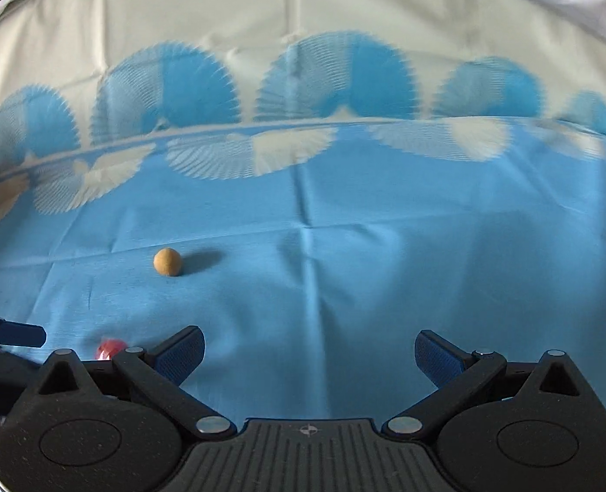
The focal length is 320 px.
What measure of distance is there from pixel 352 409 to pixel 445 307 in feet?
0.362

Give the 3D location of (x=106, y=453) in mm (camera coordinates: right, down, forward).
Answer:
(-36, 37, 42)

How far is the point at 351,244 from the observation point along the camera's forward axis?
0.965 feet

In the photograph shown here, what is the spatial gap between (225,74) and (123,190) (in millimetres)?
238

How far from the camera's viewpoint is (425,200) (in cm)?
33.6

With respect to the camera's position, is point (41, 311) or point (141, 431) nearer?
point (141, 431)

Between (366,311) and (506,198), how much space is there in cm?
23.8

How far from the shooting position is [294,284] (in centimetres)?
26.4

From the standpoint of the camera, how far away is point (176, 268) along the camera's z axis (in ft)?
0.920

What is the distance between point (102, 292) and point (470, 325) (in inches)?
12.95

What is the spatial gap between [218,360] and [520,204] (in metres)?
0.359

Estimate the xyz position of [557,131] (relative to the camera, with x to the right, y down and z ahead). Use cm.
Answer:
(49.2, -22.7, 46.0)

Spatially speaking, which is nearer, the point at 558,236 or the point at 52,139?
the point at 558,236

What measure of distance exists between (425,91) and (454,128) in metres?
0.087

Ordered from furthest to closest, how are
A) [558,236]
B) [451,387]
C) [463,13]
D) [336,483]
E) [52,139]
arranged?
[52,139], [463,13], [558,236], [451,387], [336,483]

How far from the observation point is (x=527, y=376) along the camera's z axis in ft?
0.242

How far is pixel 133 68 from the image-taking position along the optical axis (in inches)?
16.83

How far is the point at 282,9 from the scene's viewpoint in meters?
0.410

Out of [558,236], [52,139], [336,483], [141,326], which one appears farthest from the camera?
[52,139]

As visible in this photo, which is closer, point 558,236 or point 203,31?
point 558,236

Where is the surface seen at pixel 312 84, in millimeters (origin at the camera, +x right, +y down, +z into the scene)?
(14, -258, 476)

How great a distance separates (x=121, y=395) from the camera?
0.259ft

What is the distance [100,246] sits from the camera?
32.7cm
